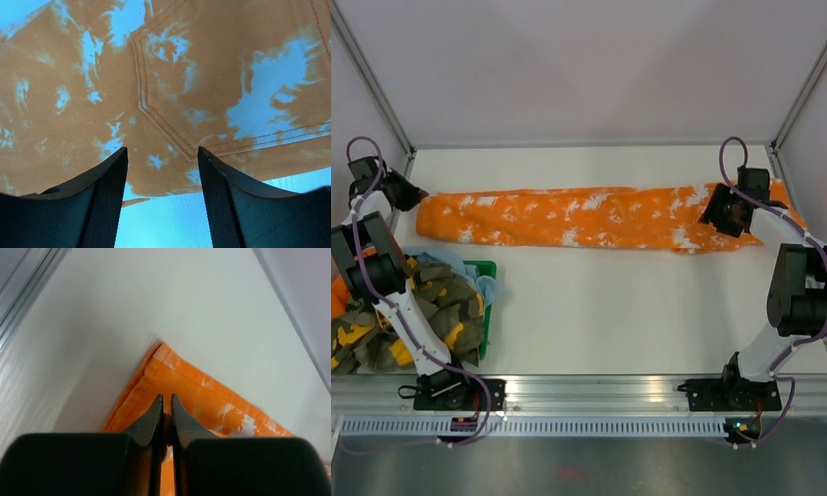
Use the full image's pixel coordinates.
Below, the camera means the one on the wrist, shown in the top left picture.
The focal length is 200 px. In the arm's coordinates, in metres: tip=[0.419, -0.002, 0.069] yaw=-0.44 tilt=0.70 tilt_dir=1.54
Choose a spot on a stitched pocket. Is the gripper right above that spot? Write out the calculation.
Stitched pocket: pixel (181, 77)
Going straight down, the gripper lands at: (178, 134)
Gap right in the image: about 0.002 m
Gap up in the image: about 0.053 m
Image right, in the arm's axes = (cos(yaw), sin(yaw)) = (cos(-0.44), sin(-0.44)) = (0.905, -0.426)
Image up, in the arm's axes = (-sin(yaw), cos(yaw)) = (0.426, 0.905)
Move = gap right * image right + gap up * image up = 0.002 * (0.905, -0.426) + 0.053 * (0.426, 0.905) = (0.024, 0.047) m
Target = tip + move = (0.419, -0.002) + (0.024, 0.047) = (0.443, 0.045) m
Length of the move = sqrt(0.024^2 + 0.047^2) = 0.053 m
Lined up (within 0.02 m)? 0.053 >= 0.02, so no
